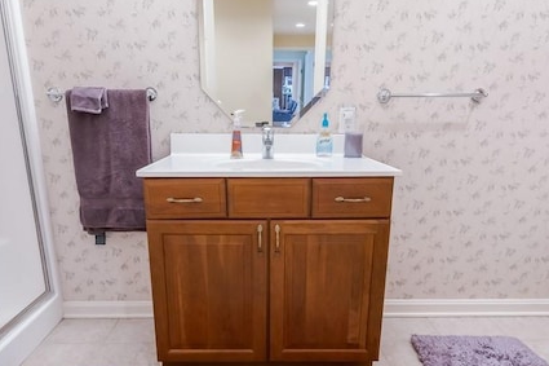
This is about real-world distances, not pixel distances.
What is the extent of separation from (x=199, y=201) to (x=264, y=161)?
16.8 inches

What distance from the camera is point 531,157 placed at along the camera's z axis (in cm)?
196

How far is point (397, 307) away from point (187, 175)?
52.5 inches

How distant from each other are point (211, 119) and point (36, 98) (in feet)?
2.56

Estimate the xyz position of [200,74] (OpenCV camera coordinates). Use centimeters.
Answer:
(-33, -47, 184)

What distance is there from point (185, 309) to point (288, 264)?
1.39ft

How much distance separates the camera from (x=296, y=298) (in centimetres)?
148

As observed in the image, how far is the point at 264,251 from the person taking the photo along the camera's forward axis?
144 centimetres

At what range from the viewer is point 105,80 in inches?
72.0

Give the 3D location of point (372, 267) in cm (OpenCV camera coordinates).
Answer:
(35, 31, 146)

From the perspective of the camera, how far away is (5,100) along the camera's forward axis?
1740 mm

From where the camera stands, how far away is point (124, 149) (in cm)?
178

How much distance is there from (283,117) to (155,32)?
2.16 feet

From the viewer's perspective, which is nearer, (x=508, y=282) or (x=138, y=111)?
(x=138, y=111)

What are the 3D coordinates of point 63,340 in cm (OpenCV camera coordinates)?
(-99, 74, 182)

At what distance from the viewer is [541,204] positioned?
200 cm

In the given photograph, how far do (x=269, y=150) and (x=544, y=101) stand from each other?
1.26 metres

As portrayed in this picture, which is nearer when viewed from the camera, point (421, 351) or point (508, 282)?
point (421, 351)

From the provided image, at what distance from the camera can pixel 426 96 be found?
1.86 metres

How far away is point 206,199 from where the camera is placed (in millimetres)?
1413
